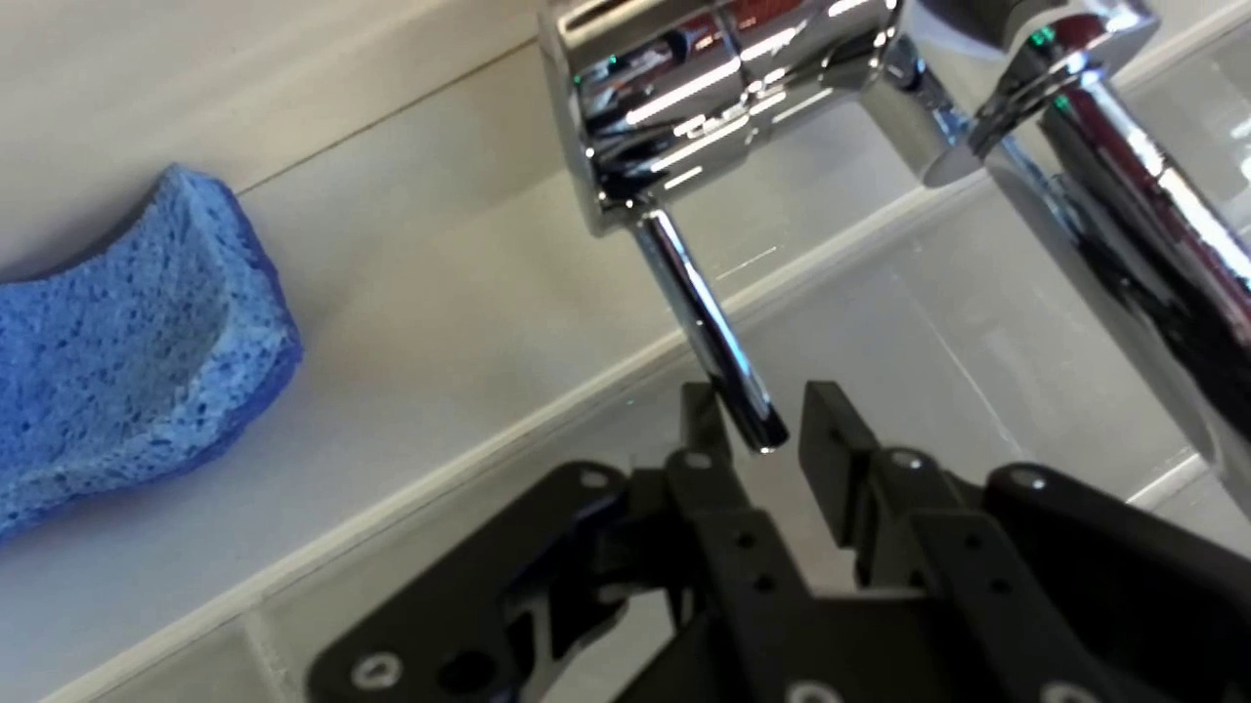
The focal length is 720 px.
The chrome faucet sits 14cm from the camera.
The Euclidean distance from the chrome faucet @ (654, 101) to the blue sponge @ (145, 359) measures 13cm.
